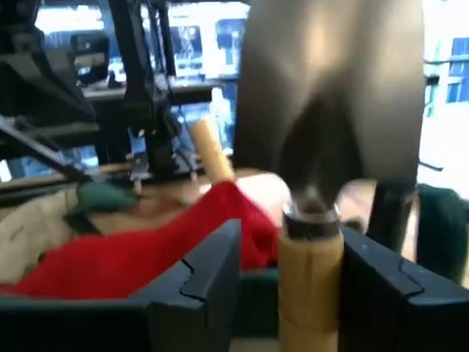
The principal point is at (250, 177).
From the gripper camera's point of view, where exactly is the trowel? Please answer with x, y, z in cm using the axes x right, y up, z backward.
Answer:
(1.7, 1.8, -7.1)
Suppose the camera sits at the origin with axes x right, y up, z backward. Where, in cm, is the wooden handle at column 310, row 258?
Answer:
(1.3, -2.0, -7.6)
